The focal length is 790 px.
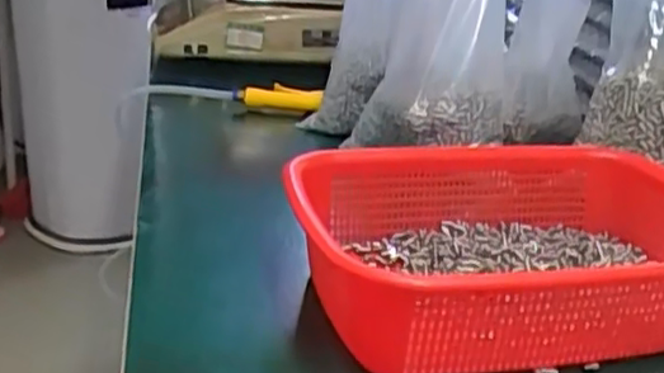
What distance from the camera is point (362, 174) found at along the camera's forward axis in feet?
1.87

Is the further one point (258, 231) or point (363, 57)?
point (363, 57)

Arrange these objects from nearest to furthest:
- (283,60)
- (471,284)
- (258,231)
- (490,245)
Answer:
1. (471,284)
2. (490,245)
3. (258,231)
4. (283,60)

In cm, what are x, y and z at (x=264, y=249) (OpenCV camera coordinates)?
(-5.0, 4.7, 59.6)

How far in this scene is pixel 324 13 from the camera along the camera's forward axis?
113.6cm

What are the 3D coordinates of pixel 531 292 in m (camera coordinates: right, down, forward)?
(0.102, 0.054, 0.397)

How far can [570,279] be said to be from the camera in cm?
39.6

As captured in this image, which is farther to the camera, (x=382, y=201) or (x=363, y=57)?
(x=363, y=57)

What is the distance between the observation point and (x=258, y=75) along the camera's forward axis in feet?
3.76

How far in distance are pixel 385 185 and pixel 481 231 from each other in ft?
0.26

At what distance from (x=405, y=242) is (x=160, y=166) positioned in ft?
2.50

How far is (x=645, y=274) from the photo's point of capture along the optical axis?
0.40 meters

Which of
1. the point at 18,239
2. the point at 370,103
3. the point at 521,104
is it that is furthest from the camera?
the point at 18,239

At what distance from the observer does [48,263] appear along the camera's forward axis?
2604 millimetres

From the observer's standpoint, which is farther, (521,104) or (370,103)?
(370,103)

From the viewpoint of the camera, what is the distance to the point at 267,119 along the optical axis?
0.97m

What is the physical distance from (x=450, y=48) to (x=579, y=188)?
192 millimetres

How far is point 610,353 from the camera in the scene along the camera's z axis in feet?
1.46

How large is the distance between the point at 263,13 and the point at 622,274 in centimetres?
86.0

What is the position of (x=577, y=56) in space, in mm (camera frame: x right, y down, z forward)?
(290, -155, 921)

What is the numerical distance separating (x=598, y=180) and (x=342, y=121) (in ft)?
1.11

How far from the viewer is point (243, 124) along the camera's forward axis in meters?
1.01

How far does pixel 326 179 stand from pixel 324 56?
61.2 cm
